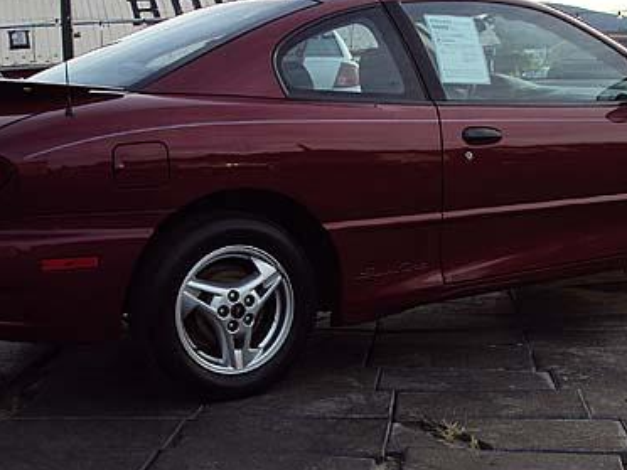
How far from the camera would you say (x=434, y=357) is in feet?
17.1

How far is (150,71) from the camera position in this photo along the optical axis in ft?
15.7

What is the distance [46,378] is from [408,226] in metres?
1.57

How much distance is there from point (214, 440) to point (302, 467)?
414 millimetres

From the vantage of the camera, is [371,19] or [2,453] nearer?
[2,453]

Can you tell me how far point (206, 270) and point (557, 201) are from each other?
5.26 ft

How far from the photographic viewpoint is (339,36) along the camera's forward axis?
16.5 ft

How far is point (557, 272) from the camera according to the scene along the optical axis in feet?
17.7

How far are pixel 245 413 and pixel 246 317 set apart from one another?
14.0 inches

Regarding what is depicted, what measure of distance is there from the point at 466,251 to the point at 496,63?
2.75 ft

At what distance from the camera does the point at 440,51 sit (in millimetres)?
5215

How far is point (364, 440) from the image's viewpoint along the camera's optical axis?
414 cm

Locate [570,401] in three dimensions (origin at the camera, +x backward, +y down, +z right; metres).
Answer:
(-4.49, 0.59, 0.91)

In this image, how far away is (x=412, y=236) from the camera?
4.95 meters

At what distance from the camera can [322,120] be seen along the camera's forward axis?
4755 millimetres

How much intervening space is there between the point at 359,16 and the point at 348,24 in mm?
70

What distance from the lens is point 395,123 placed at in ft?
16.1

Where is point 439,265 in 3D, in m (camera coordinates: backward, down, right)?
(-5.05, 0.12, 0.50)

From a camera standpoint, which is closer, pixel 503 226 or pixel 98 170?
pixel 98 170

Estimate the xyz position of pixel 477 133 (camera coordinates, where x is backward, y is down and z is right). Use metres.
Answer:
(-5.08, -0.40, 0.65)
